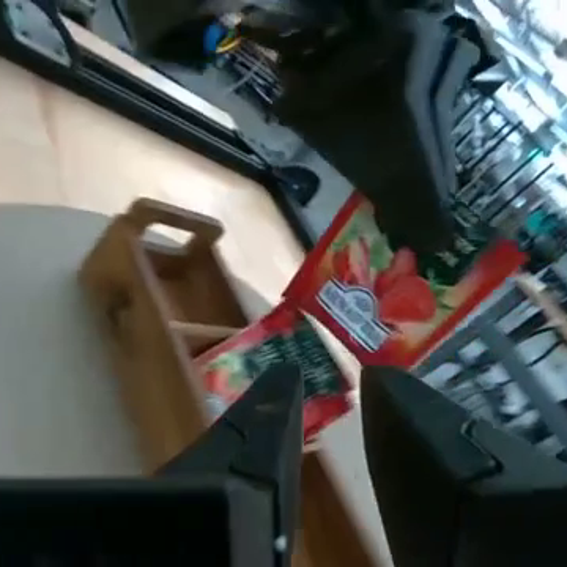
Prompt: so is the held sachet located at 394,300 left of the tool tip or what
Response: no

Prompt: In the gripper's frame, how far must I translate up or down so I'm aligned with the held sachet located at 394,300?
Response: 2.2 centimetres down

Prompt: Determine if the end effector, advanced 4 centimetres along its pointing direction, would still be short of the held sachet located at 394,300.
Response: yes

